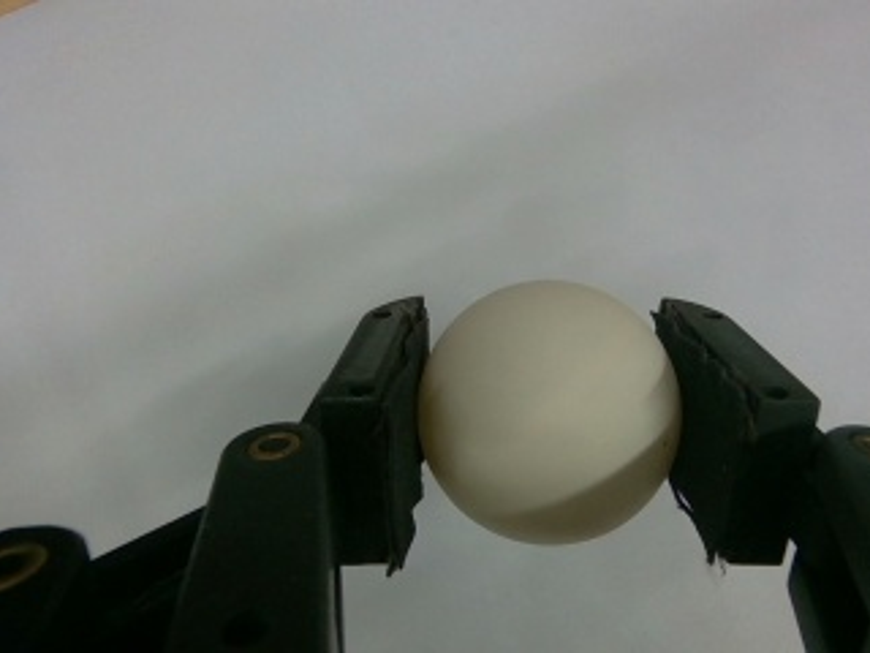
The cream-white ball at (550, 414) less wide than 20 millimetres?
no
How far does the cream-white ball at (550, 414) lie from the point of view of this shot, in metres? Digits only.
0.08
